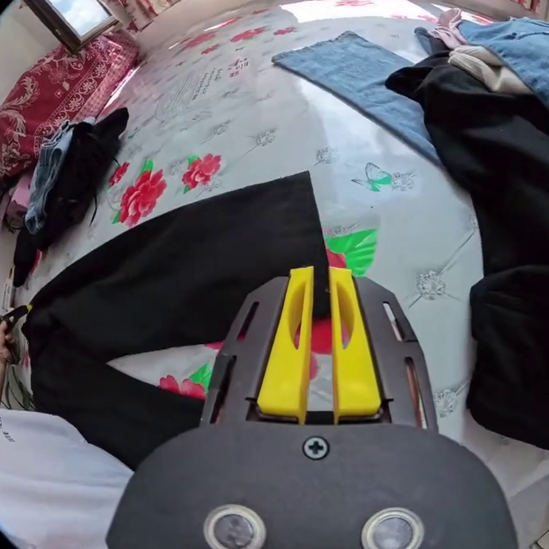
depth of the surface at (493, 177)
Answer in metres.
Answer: 0.185 metres
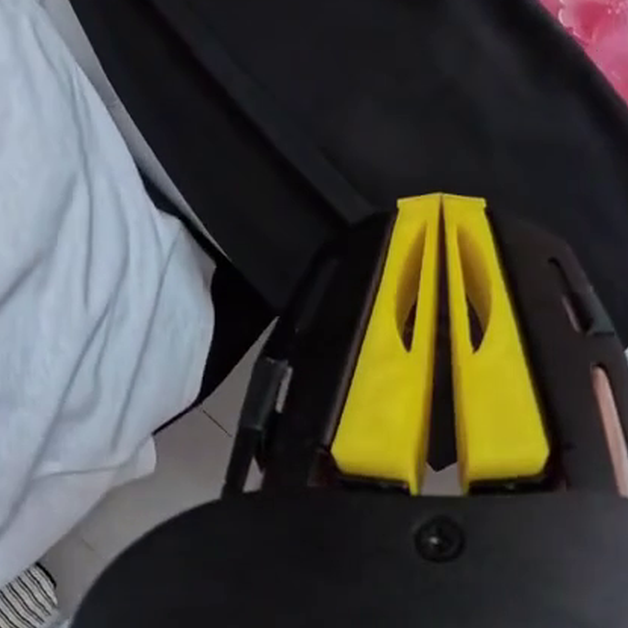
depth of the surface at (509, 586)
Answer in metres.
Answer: 0.044 metres
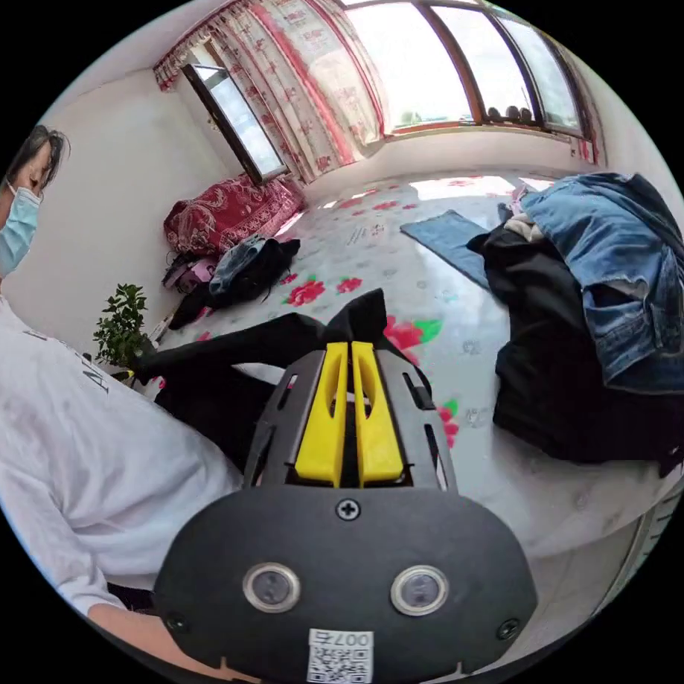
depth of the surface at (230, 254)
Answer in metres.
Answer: 0.868 metres
